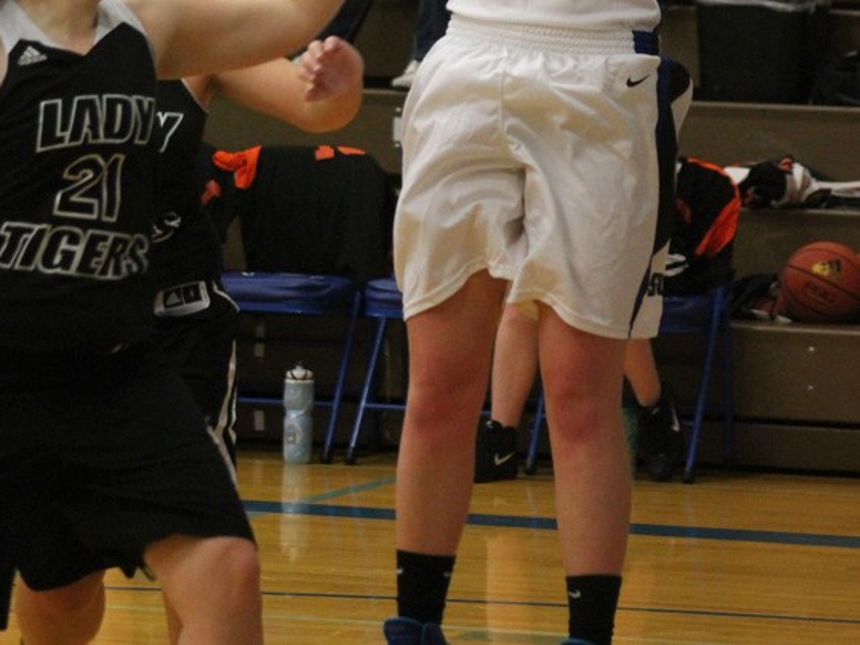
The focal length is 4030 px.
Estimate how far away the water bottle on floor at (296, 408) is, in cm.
1320.3
